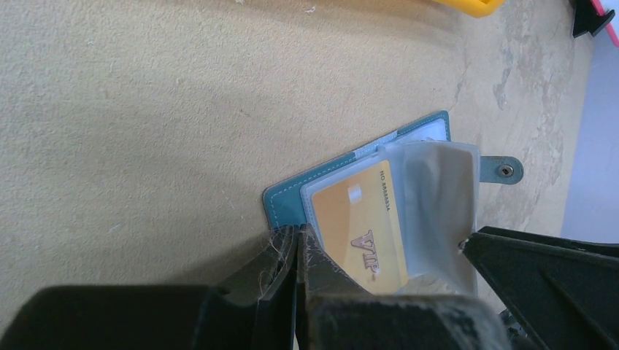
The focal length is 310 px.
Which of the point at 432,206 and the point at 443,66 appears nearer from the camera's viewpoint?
the point at 432,206

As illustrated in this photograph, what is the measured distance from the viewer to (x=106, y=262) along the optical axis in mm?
106

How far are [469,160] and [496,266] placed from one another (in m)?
0.06

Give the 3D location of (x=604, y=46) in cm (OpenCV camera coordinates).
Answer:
(48.0, -21.7, 51.3)

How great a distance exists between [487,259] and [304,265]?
0.383 feet

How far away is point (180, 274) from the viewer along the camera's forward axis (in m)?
0.12

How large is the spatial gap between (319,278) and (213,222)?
64 millimetres

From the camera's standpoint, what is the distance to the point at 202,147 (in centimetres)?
12.2

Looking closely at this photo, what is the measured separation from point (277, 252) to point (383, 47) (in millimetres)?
138

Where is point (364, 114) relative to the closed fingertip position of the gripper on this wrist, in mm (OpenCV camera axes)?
(36, -61, 31)

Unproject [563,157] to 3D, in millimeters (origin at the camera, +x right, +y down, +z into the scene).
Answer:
(391, -32, 485)

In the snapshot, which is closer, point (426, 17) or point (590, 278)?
point (590, 278)

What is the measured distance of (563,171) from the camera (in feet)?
1.62

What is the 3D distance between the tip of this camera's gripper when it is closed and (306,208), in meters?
0.01

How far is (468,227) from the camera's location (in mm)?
173

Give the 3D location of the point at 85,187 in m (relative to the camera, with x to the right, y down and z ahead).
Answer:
(-0.073, 0.003, 0.099)

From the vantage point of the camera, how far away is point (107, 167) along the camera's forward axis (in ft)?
0.34

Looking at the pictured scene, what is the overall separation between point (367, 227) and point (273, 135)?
80mm

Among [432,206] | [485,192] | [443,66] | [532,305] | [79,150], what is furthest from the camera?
[485,192]

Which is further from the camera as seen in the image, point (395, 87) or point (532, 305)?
point (395, 87)

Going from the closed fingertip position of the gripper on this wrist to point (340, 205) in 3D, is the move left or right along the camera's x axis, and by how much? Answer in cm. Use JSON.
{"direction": "right", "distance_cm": 2.2}

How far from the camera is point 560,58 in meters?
0.40

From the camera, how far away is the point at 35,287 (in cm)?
9.5

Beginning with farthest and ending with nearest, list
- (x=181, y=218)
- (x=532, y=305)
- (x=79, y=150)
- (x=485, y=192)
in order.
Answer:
1. (x=485, y=192)
2. (x=532, y=305)
3. (x=181, y=218)
4. (x=79, y=150)

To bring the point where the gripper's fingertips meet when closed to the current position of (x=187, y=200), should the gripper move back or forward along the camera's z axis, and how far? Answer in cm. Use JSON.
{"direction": "back", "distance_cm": 2.7}

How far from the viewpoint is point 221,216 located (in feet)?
0.43

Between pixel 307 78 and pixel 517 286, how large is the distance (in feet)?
0.47
